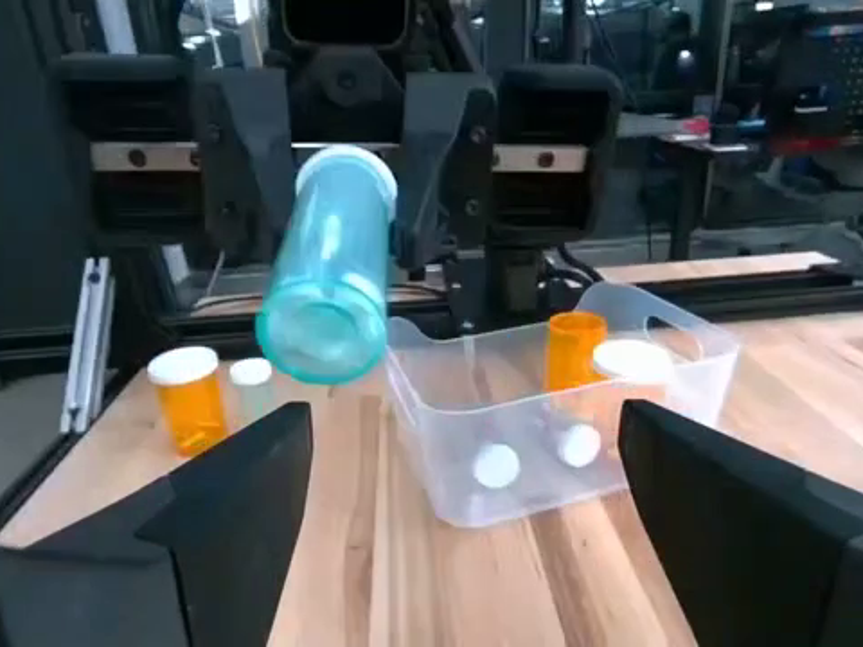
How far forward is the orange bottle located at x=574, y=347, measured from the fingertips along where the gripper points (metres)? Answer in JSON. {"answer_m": 0.261}
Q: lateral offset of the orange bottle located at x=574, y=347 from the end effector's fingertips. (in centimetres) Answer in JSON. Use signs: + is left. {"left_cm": -9.2}
